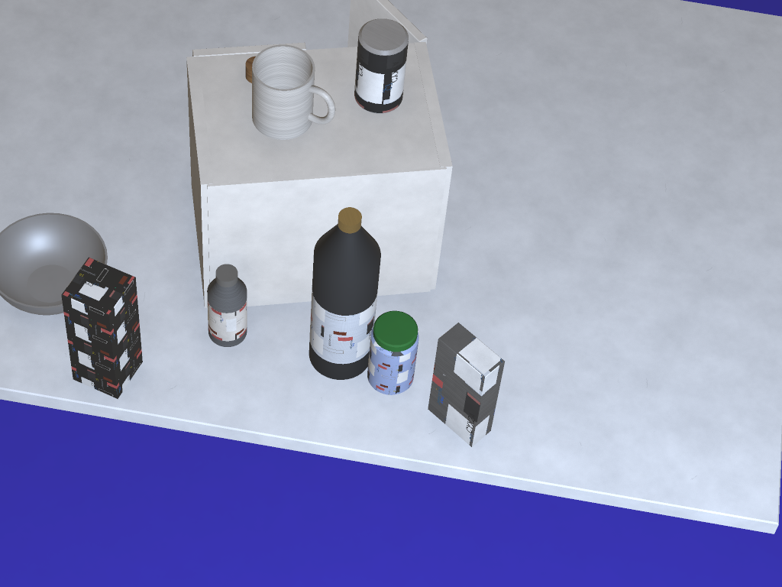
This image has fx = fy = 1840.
the bottle @ (227, 307) distance to camera:
2.50 metres
point-to-point distance the mug @ (285, 92)–the surface at (709, 420):
0.75 metres
the mug @ (285, 92) camera distance:
2.37 metres
the jar @ (392, 352) depth:
2.47 metres
farther one between the can @ (381, 66) and the surface at (619, 61):
the surface at (619, 61)
